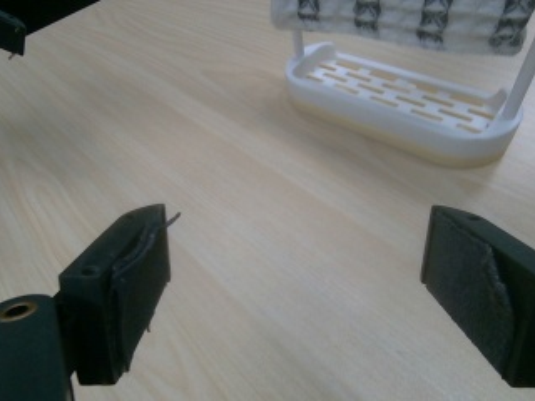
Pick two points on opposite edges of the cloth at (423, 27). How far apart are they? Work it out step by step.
Real size ≈ 13.1 cm
Edge pixels: (278, 27), (524, 27)
Size in pixels = 524 - 278 = 246 px
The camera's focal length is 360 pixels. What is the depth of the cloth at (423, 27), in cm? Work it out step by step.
Distance = focal length · real size / size in pixels = 360 · 13.1 / 246 = 19.2 cm
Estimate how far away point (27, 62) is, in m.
0.420
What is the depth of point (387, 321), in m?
0.179
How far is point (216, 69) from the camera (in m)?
0.348
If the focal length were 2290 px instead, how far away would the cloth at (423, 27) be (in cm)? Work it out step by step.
Distance = focal length · real size / size in pixels = 2290 · 13.1 / 246 = 121.9 cm
